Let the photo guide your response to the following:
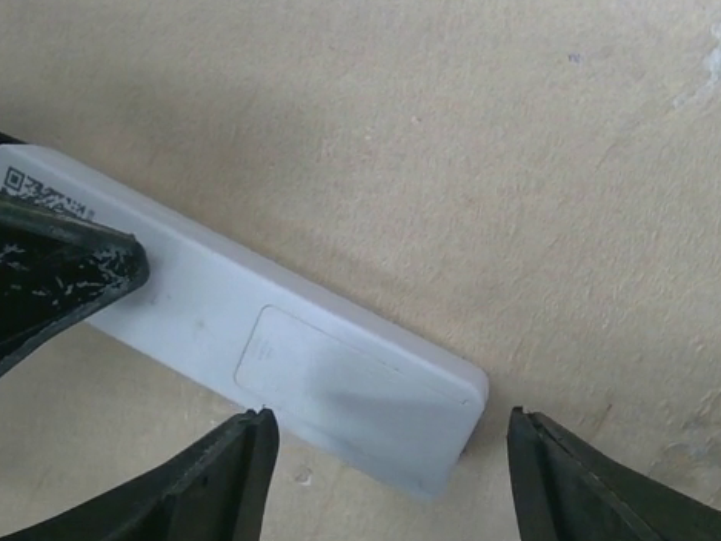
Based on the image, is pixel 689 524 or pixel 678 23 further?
pixel 678 23

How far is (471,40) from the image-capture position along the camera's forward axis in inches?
6.85

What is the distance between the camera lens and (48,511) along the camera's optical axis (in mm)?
225

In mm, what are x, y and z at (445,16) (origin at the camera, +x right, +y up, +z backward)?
(22, 66, -175)

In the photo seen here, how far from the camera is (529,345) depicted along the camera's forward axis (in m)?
0.177

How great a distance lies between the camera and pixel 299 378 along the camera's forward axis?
0.566 ft

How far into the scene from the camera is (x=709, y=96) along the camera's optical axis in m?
0.160

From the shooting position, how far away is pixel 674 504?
0.085 meters

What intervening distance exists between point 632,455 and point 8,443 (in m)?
0.198

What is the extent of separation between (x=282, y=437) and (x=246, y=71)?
0.106 meters

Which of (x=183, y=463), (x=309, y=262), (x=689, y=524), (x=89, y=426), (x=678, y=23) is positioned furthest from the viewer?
(x=89, y=426)

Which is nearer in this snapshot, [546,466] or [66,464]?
[546,466]

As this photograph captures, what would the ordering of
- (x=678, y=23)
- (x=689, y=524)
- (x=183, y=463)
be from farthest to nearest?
(x=678, y=23) → (x=183, y=463) → (x=689, y=524)

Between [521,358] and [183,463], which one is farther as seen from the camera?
[521,358]

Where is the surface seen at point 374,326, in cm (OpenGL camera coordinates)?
(0.4, -1.5, -17.2)

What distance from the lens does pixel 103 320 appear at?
0.185m

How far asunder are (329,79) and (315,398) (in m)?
0.086

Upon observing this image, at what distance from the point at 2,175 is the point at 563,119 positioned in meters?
0.151

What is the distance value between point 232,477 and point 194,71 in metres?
0.126

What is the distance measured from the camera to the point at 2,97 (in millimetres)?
213

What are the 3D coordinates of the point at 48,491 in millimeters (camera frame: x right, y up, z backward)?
(-104, -74, -224)

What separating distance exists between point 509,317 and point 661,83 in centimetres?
7.0

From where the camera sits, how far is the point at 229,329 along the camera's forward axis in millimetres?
176
